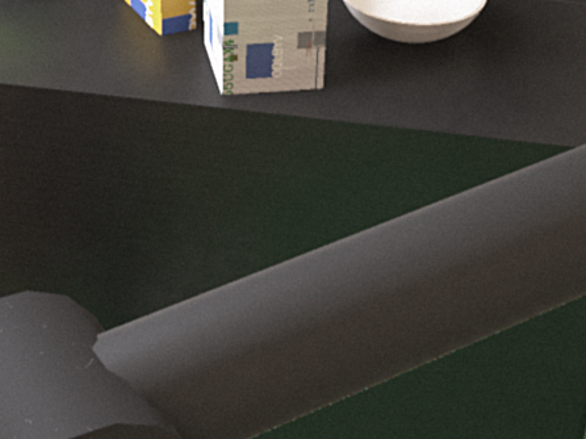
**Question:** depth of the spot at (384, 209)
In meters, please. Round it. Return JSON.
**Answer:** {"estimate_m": 0.92}

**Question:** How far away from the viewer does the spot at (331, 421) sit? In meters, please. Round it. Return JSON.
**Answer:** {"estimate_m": 1.02}

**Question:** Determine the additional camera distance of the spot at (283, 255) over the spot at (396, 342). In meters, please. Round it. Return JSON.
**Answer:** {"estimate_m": 0.49}

